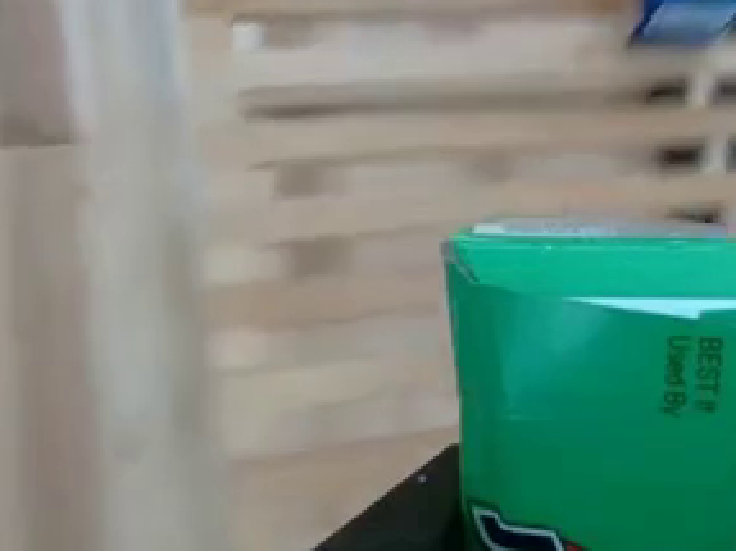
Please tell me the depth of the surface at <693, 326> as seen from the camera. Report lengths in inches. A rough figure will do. About 3 inches.
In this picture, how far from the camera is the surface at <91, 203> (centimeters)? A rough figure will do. It's about 47 centimeters away.
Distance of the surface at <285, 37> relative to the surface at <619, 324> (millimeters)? Approximately 257 millimeters.
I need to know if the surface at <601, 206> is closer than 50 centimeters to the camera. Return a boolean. true
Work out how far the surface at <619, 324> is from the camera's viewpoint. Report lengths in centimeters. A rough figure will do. Approximately 7 centimeters.
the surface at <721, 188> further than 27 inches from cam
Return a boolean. false
